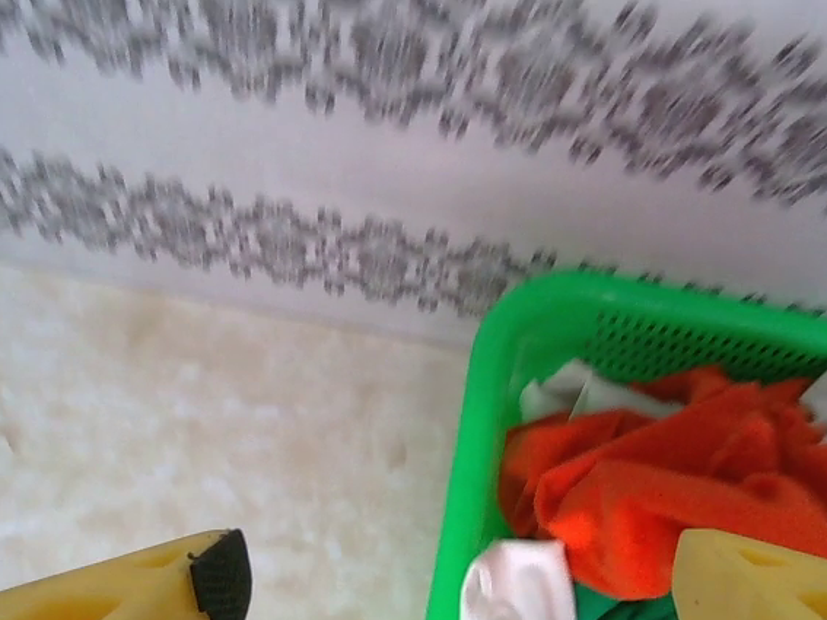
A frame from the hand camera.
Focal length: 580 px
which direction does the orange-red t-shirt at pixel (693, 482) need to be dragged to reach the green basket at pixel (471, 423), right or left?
left

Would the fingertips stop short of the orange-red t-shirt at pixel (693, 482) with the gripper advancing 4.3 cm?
yes

